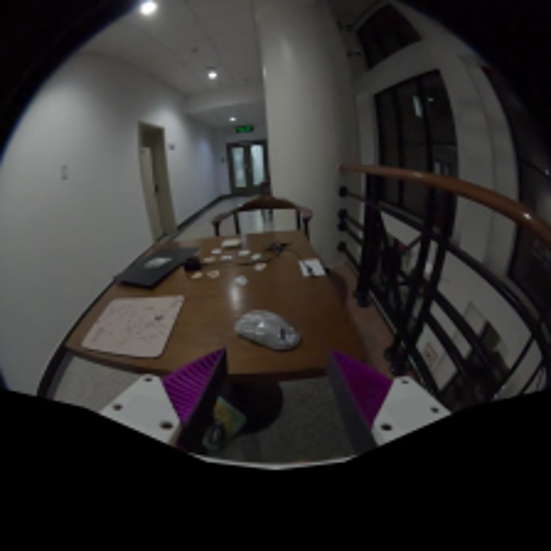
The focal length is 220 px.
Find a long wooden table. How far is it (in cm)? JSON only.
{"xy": [185, 284], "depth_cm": 58.6}
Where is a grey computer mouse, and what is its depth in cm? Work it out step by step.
Pixel: (266, 328)
Endpoints: (262, 345), (275, 313)
Size in the image = √((275 - 262)² + (345 - 313)²) = 35 px
Real size ≈ 6.4 cm
Depth = focal length × real size / size in the image = 220 × 6.4 / 35 = 40.2 cm
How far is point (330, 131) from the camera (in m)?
1.383
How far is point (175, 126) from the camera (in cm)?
312.0
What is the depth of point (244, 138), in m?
5.833
